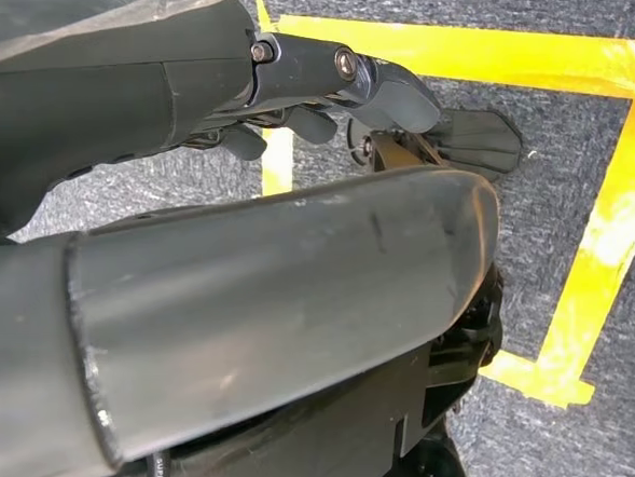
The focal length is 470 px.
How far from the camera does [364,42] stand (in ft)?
2.100

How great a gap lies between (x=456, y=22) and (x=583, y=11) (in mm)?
140

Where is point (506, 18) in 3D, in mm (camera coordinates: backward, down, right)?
(-550, -262, 225)

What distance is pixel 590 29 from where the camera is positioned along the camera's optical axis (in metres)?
0.519

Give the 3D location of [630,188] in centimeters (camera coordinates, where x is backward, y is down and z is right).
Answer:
(-56.8, -6.2, 38.5)

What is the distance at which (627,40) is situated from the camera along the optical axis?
508mm

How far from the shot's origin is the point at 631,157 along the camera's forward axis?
1.817 ft

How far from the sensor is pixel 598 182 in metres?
0.580

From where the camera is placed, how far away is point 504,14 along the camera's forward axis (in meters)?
0.549

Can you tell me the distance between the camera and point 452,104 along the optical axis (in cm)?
61.7

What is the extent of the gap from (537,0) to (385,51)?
191mm

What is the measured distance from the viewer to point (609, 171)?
1.870 feet

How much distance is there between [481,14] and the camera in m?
0.560

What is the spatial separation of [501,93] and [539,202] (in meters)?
0.154

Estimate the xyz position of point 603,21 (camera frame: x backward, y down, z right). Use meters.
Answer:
(-0.511, -0.242, 0.318)
